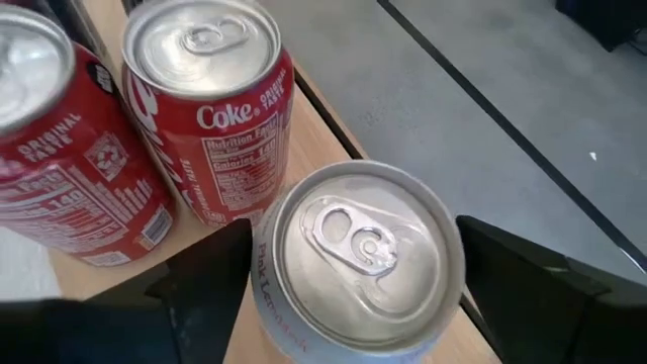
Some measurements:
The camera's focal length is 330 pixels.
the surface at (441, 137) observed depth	1398 millimetres
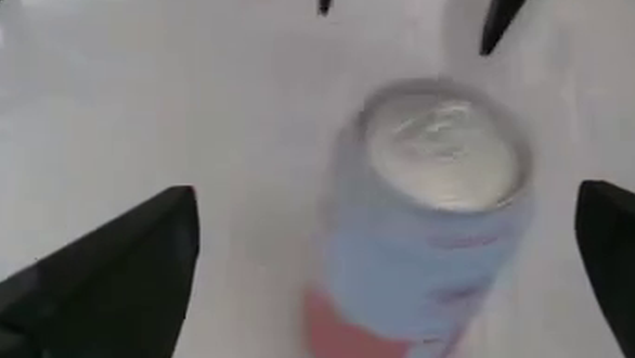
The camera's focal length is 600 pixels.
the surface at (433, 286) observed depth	182 millimetres
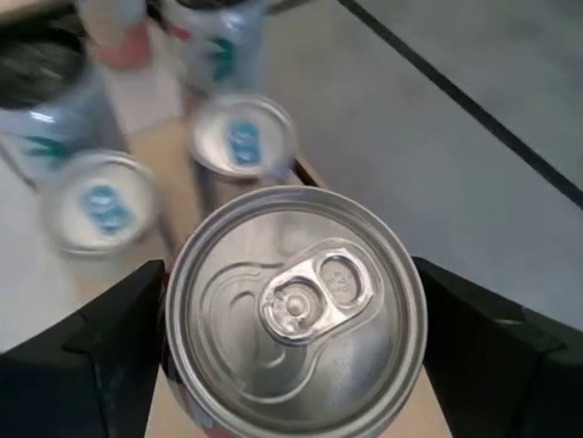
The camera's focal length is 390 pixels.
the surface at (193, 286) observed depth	83 millimetres
